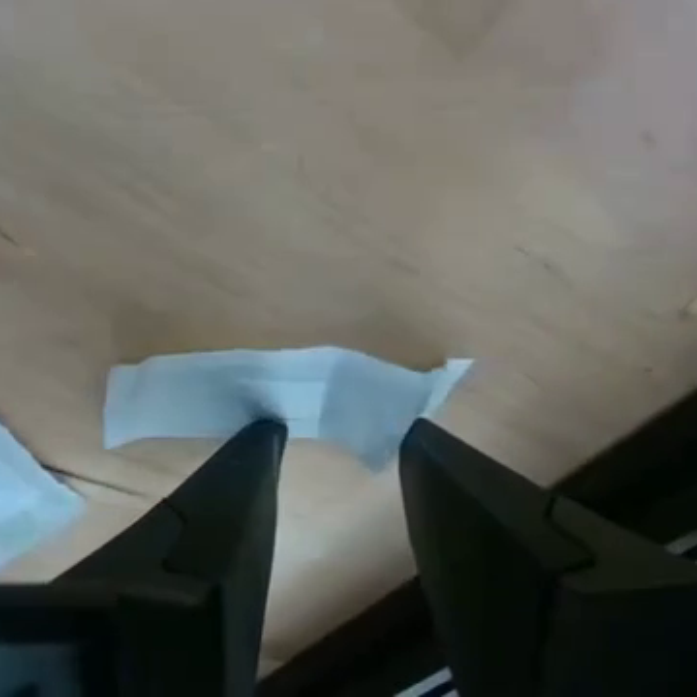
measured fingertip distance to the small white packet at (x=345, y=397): 0.7 inches.
